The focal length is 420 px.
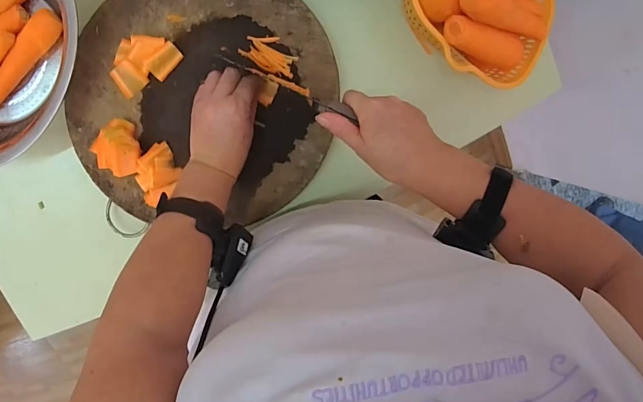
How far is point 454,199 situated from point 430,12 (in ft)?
0.79

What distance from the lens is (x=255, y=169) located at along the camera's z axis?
1.651 feet

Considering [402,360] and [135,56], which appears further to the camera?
[135,56]

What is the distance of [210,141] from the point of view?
42.4 cm

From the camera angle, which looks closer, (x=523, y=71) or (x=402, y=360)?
(x=402, y=360)

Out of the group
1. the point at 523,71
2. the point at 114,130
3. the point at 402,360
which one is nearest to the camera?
the point at 402,360

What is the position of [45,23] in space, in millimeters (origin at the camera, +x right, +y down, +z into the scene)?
(-335, -216, 393)

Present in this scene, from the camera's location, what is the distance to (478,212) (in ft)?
1.17

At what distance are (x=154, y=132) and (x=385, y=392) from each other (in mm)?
407

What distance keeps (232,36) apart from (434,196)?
0.30m

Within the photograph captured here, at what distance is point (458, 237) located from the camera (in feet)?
1.28

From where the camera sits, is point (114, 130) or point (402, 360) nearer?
point (402, 360)

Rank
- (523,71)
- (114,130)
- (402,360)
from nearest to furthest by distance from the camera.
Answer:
(402,360), (114,130), (523,71)

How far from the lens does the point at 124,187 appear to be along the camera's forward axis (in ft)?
1.54

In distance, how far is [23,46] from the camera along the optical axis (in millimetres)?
391

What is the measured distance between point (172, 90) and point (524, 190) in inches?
15.73

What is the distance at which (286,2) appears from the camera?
0.47m

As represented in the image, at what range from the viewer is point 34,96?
0.44 m

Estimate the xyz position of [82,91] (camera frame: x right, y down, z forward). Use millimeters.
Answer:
(-286, -130, 428)

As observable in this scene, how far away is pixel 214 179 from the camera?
1.356ft

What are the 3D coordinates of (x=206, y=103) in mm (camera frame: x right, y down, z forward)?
(-121, -103, 419)

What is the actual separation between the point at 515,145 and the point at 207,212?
119.8 centimetres

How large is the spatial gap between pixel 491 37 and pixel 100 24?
488 mm
